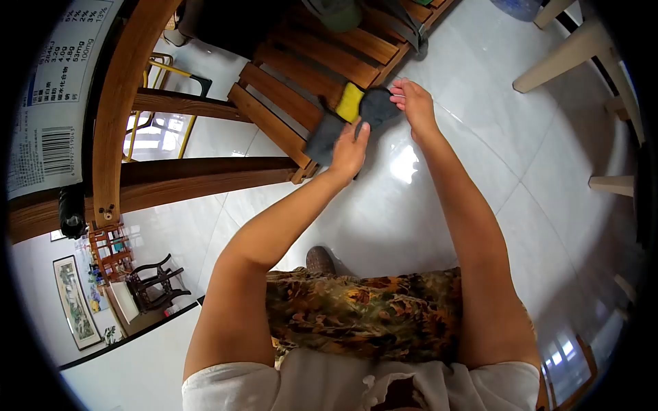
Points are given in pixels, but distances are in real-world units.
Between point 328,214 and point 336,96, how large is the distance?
358 millimetres

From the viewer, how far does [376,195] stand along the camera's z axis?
0.587 m

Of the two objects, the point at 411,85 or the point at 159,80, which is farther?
the point at 159,80

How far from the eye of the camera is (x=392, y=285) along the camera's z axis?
13.72 inches

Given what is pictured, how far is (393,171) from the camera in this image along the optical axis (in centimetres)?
55.9

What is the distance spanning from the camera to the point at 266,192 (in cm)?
77.7

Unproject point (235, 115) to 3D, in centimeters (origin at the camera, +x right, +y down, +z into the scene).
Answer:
(-31.2, -26.2, 61.0)

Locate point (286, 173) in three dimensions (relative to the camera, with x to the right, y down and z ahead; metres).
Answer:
(-0.103, -0.050, 0.501)

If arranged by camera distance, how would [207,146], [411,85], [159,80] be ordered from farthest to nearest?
[159,80] > [207,146] > [411,85]

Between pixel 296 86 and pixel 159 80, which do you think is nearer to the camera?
pixel 296 86

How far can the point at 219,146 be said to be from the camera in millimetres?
820

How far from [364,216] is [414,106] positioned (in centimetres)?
37.5

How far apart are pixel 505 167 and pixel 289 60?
67.2 centimetres

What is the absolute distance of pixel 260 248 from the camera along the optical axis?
0.946 ft

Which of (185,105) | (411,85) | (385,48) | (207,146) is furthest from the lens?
(207,146)

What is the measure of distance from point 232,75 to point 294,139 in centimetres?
62.6

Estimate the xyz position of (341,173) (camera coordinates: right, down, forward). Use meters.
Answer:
(0.021, -0.035, 0.357)

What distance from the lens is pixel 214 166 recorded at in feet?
2.674

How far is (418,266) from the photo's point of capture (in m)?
0.578

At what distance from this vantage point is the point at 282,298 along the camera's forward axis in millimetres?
310

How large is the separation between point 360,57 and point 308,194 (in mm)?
353

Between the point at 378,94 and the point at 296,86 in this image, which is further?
the point at 296,86

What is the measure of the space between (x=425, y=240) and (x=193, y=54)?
154.9cm
